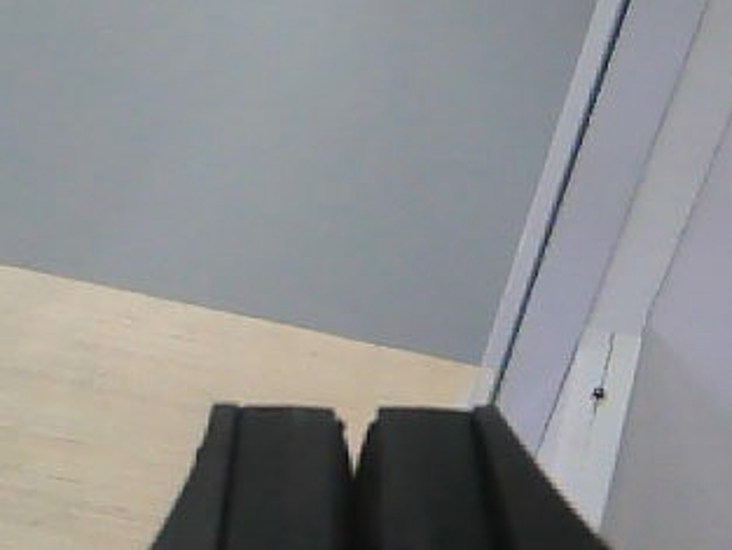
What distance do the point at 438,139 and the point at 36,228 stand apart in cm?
67.0

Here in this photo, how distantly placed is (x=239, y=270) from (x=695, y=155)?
100.7 centimetres

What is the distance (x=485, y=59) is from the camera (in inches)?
82.16

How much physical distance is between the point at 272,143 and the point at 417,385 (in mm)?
532

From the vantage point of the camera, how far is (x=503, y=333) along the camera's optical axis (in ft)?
2.00

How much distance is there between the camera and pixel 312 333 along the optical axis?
55.35 inches

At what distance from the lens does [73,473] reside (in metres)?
1.18

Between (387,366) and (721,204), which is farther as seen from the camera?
(387,366)

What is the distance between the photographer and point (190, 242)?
59.79 inches

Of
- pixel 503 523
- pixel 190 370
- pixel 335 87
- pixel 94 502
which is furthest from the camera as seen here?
pixel 335 87

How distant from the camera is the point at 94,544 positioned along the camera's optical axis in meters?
1.12

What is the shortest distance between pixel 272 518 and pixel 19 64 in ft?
5.90

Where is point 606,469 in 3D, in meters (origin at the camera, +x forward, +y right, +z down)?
(0.602, 0.123, 0.099)

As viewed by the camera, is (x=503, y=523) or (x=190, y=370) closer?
(x=503, y=523)

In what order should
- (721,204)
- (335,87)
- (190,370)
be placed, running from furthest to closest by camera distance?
(335,87), (190,370), (721,204)

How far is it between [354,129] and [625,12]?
4.393 ft

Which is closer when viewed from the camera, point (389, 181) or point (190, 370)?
point (190, 370)

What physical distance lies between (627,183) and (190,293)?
3.144ft

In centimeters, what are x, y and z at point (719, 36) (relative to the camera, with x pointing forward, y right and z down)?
(50.3, 15.5, -10.5)

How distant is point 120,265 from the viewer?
1.46 meters

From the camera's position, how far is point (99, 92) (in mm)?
1760

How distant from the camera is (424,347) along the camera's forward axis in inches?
57.05

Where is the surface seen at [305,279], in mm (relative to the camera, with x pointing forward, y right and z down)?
(1507, -80, 7)
